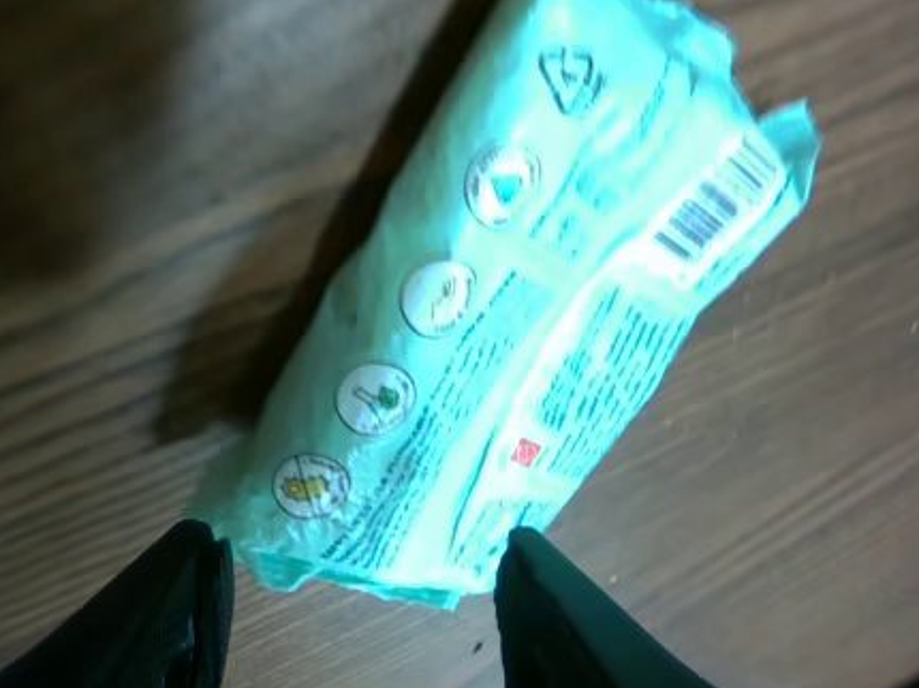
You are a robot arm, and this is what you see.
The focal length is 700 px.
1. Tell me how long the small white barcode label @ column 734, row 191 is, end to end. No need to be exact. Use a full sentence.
The object referred to as the small white barcode label @ column 734, row 191 is roughly 26 mm long.
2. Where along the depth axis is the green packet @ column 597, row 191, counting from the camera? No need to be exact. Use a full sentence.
The distance between the lens and the green packet @ column 597, row 191 is 114 mm.
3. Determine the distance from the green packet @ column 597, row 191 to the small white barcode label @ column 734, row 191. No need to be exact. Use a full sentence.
The distance separating the green packet @ column 597, row 191 and the small white barcode label @ column 734, row 191 is roughly 29 mm.
